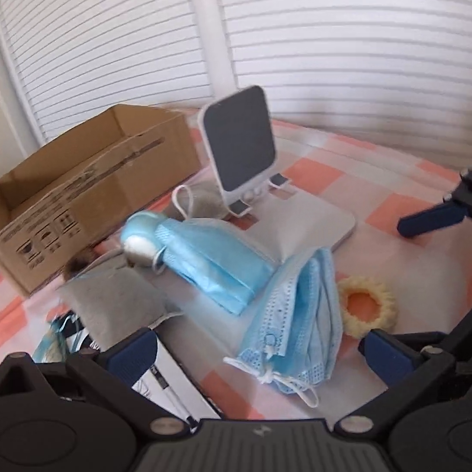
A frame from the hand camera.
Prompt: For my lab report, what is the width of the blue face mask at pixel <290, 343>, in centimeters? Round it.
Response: 5 cm.

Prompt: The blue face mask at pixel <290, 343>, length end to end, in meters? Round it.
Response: 0.07 m.

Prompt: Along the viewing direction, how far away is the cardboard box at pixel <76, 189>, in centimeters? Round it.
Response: 27 cm.

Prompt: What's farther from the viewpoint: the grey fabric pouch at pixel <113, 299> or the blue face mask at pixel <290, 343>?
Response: The grey fabric pouch.

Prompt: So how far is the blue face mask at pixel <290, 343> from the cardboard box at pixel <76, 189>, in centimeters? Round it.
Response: 24 cm.

